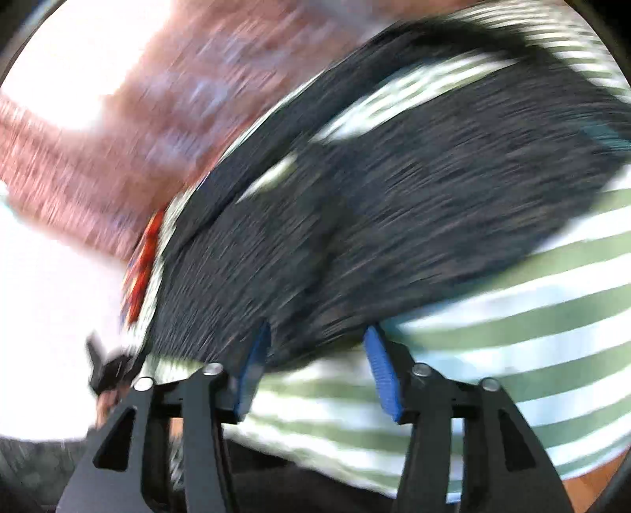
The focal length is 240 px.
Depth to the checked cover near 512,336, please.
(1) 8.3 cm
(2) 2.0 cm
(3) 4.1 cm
1
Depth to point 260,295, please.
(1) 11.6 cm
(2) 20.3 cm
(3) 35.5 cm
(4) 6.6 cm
2
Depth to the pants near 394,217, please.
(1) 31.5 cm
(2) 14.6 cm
2
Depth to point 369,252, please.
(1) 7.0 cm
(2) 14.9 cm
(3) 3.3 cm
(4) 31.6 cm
2
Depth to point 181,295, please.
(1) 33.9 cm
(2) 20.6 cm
1
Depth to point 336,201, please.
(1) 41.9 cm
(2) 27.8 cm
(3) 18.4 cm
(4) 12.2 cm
3
